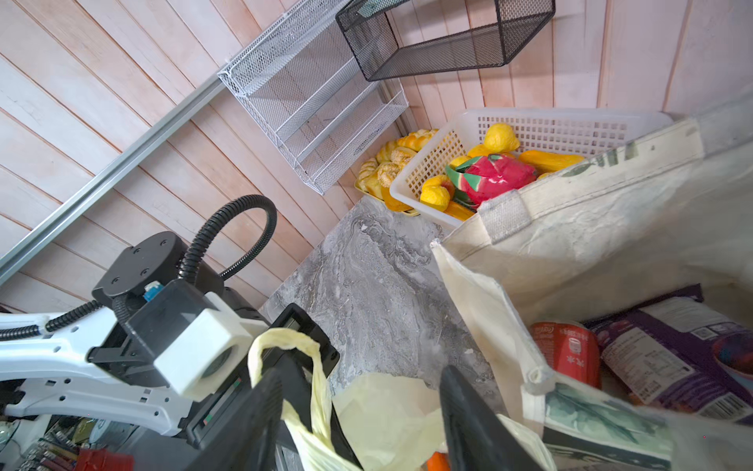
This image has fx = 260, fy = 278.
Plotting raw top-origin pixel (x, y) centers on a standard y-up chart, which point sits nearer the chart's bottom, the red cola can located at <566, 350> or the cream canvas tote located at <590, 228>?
The cream canvas tote

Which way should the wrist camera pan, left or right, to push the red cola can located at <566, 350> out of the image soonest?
Left

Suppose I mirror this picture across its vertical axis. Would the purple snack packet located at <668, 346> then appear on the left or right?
Left

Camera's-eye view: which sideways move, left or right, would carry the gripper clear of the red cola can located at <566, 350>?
Left

